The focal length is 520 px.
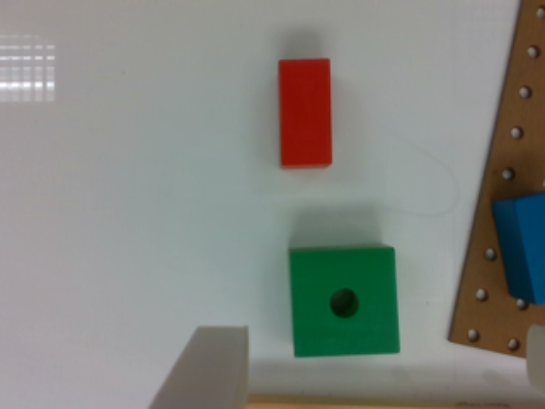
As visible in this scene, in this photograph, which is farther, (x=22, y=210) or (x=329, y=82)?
(x=22, y=210)

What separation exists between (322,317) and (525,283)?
0.383 feet

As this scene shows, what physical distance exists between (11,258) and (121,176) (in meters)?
0.083

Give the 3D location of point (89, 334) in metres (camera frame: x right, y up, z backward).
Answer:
(-0.113, -0.080, -0.321)

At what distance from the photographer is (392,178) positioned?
323 millimetres

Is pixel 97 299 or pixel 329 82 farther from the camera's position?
pixel 97 299

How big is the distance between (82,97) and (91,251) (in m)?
0.094

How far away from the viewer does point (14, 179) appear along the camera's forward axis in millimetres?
320

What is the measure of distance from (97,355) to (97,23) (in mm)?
202

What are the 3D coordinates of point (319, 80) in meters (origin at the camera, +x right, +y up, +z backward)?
(0.026, 0.069, -0.294)

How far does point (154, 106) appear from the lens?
1.053 feet

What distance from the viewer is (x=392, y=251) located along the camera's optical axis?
29.3 centimetres

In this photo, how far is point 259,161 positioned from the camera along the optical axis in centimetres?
32.2

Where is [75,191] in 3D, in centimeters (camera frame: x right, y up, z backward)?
(-12.1, 0.7, -32.1)

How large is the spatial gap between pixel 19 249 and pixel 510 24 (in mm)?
329

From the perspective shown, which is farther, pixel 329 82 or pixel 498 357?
pixel 498 357

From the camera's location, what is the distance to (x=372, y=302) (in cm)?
29.3

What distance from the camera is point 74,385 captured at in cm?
32.1

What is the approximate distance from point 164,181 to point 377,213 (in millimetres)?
133

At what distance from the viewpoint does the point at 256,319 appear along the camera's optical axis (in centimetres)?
32.2

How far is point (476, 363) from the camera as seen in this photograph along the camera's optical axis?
0.324 m
